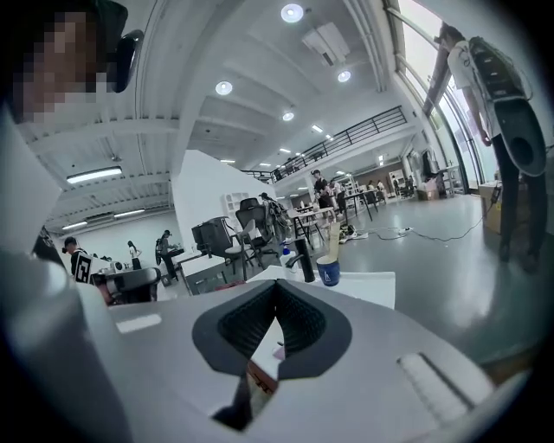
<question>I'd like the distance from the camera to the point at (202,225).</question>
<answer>The depth is 2694 mm.</answer>
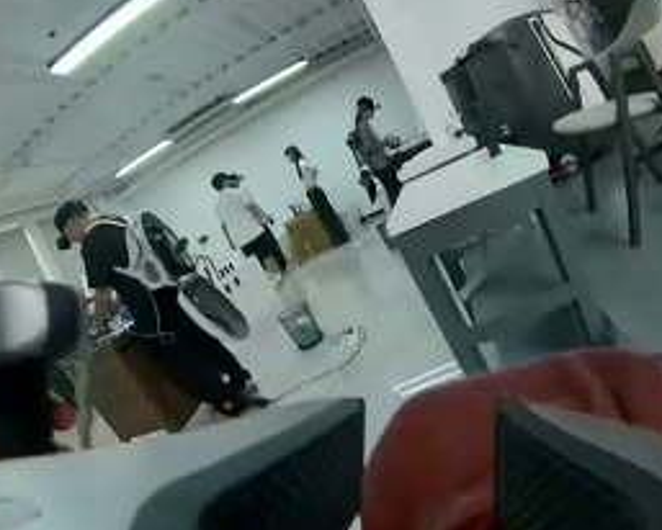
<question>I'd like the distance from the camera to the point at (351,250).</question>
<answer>The depth is 4871 mm.</answer>
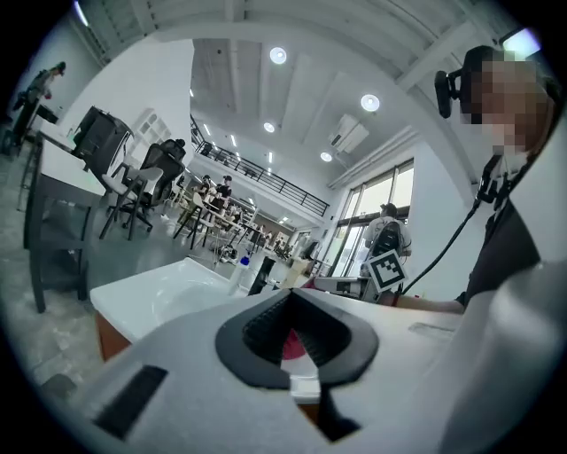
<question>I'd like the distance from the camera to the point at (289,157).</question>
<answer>The depth is 6472 mm.</answer>
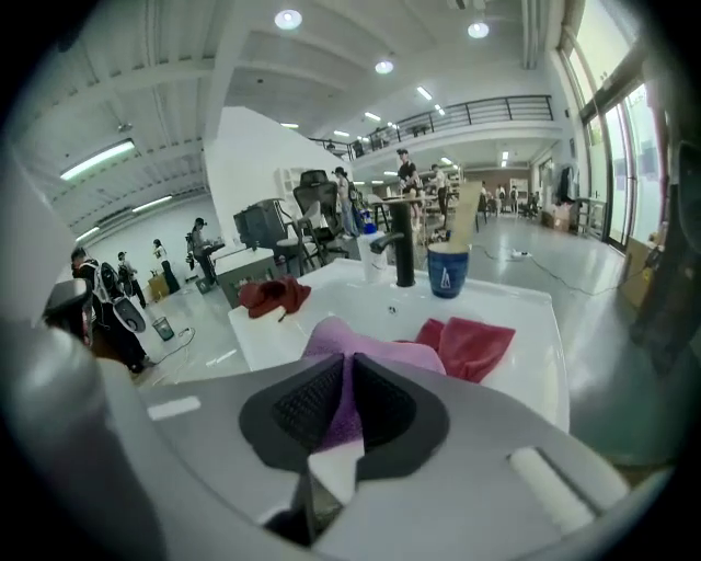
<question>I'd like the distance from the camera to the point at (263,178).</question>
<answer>The depth is 3062 mm.</answer>
